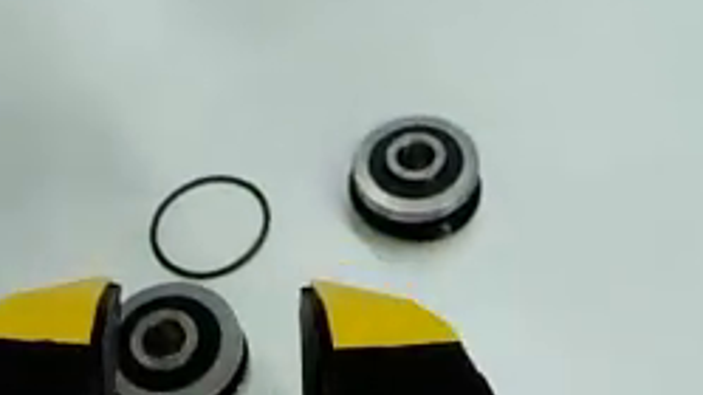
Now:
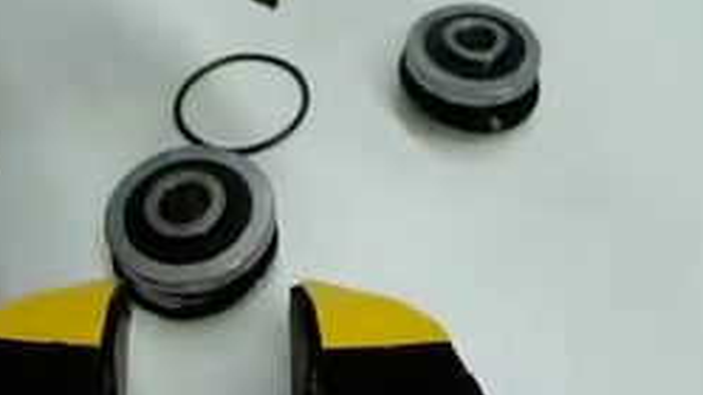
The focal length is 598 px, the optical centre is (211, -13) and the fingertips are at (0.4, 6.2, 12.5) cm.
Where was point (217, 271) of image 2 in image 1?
out of view
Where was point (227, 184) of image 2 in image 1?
[198, 320]
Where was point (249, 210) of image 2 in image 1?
[219, 341]
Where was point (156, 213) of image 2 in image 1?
[140, 348]
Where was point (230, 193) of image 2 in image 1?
[201, 327]
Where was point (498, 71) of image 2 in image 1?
[440, 185]
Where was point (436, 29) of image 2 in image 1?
[379, 149]
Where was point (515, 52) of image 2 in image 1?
[454, 163]
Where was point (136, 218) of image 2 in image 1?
[124, 352]
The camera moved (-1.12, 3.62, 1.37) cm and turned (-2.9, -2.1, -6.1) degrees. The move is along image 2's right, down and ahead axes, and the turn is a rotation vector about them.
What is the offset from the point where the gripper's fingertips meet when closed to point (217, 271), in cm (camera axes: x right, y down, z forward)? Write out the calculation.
Same point in image 1: out of view, so can't triangulate
Depth ≈ 12.0 cm
Right of the camera ≈ 0.1 cm
Down from the camera ≈ 6.2 cm
From the fingertips = (right, down, depth) - fingertips = (0.1, 6.2, 12.0) - (0.4, 6.2, 12.5) = (-0.3, 0.0, -0.5) cm
Is that point where the fingertips would close? yes
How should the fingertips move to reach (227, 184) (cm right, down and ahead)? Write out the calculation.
Same point in image 1: (198, 320)
Lens distortion: too large to triangulate
Depth ≈ 13.9 cm
Right of the camera ≈ 0.4 cm
Down from the camera ≈ 4.8 cm
From the fingertips = (right, down, depth) - fingertips = (0.4, 4.8, 13.9) - (0.4, 6.2, 12.5) = (0.0, -1.4, 1.4) cm
Is that point where the fingertips would close? maybe
